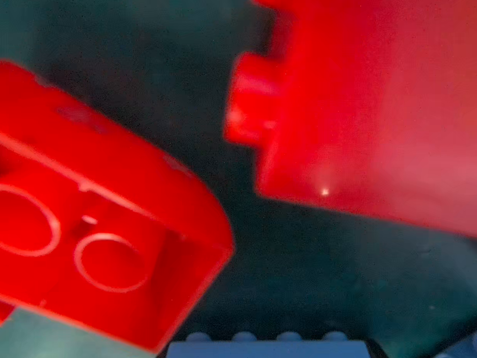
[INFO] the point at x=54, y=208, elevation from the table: 23 mm
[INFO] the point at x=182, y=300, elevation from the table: 23 mm
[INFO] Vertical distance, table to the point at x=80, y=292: 21 mm
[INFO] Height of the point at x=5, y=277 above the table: 23 mm
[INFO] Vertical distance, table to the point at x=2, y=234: 22 mm
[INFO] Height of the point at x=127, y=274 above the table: 21 mm
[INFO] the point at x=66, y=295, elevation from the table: 22 mm
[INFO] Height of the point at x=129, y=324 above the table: 23 mm
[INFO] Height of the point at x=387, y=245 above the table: 0 mm
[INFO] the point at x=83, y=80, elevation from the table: 0 mm
